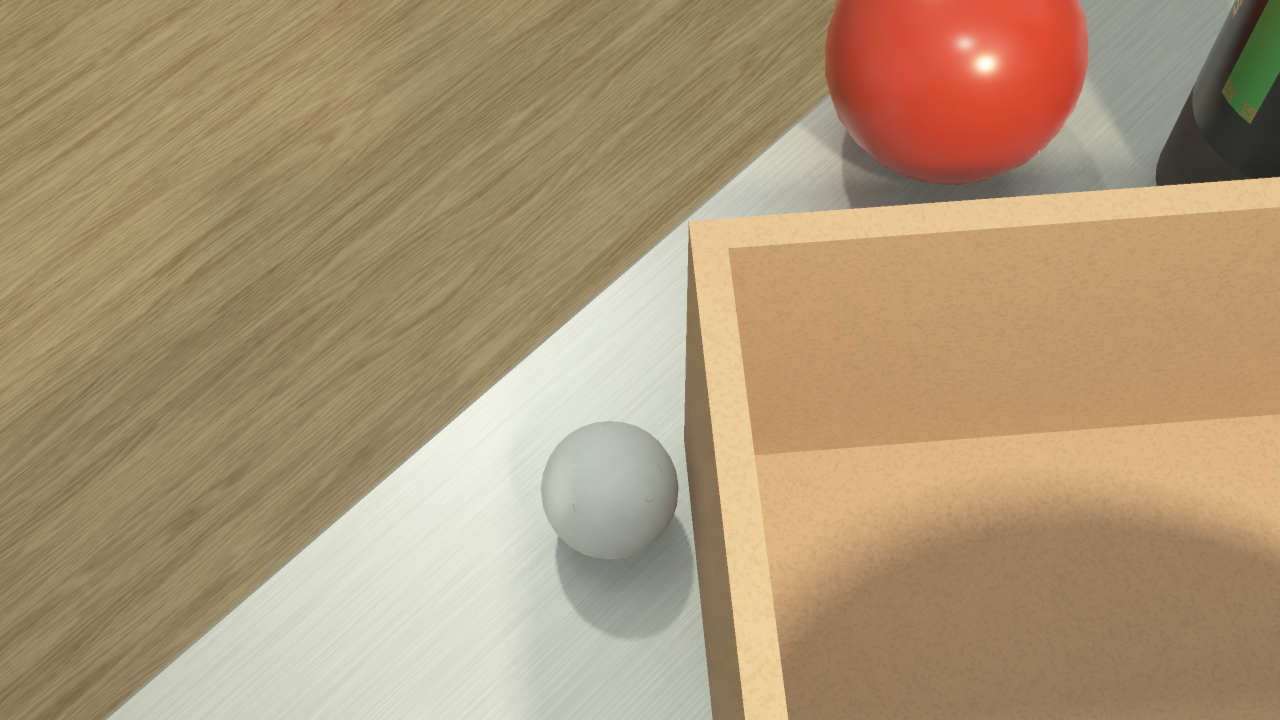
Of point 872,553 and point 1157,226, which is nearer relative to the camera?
point 1157,226

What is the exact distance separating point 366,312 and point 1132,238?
1247 millimetres

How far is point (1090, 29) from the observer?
20.82 inches

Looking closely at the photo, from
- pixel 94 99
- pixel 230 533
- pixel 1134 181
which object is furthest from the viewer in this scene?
pixel 94 99

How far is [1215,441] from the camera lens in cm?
44.6

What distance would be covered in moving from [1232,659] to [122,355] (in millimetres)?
1309

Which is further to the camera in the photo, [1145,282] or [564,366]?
[564,366]

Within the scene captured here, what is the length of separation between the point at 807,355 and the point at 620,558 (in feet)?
0.292

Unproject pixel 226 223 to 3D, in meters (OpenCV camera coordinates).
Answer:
(-0.450, -0.149, 1.590)

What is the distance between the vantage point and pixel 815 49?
169.4 cm

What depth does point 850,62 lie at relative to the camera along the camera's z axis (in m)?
0.455

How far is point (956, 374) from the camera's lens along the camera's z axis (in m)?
0.409

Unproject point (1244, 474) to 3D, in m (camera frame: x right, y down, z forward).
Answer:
(0.182, 0.035, 0.440)

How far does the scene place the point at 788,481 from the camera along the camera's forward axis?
44.2cm

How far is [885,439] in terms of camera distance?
1.455 feet

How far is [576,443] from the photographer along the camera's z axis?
0.412 meters

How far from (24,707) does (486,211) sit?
673 millimetres
